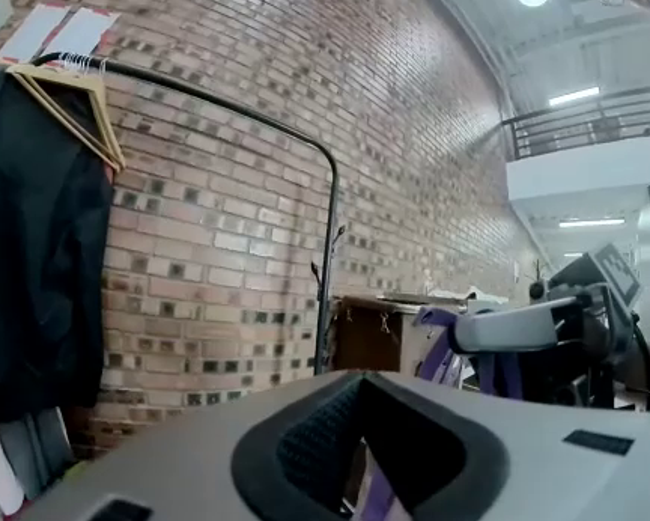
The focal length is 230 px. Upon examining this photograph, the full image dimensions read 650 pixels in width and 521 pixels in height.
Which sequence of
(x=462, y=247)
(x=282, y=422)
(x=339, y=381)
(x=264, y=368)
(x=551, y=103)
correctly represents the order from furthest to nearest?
(x=551, y=103), (x=462, y=247), (x=264, y=368), (x=339, y=381), (x=282, y=422)

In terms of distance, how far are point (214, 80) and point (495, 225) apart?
9.700 feet

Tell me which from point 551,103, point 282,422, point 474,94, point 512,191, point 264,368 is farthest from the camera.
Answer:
point 551,103

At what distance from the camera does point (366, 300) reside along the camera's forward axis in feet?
2.530

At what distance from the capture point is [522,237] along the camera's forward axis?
3199 mm

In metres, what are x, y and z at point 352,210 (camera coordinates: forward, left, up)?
(1.059, -0.129, 0.241)

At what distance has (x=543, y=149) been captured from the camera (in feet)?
8.169

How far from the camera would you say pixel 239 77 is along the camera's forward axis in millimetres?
759

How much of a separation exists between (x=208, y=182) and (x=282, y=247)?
1.141ft

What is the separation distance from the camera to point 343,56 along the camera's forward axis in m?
1.034

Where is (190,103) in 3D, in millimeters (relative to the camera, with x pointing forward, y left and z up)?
(675, 498, 550)

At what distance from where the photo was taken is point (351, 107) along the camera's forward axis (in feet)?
3.476

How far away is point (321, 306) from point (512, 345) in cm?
59.0

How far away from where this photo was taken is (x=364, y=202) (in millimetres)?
1098

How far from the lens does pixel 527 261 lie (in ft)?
11.282

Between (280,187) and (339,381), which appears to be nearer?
(339,381)

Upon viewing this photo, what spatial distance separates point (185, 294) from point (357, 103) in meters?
1.204

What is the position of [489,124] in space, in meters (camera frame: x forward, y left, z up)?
(2.411, -2.271, 1.970)

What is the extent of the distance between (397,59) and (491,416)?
2050mm

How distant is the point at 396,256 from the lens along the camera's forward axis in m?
1.221

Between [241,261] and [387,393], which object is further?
[241,261]

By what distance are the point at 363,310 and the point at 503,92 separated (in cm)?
529.8

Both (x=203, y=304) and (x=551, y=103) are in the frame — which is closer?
(x=203, y=304)
